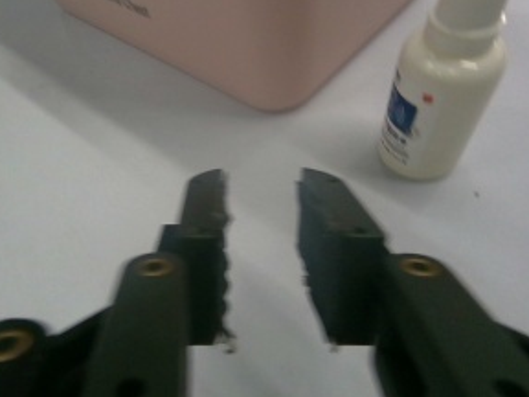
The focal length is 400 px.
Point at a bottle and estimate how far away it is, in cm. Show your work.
Position in the image: (441, 89)
Endpoints: (405, 43), (495, 88)
Span in pixels = sqrt((495 - 405)**2 + (88 - 43)**2) = 101 px
True span ~ 3.1 cm
Distance from the camera = focal length * true span / span in pixels = 400 * 3.1 / 101 = 12.3 cm
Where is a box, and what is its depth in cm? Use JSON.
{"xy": [252, 22], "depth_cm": 14.9}
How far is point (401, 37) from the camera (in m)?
0.212
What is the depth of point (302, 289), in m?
0.139
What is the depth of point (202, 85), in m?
0.210
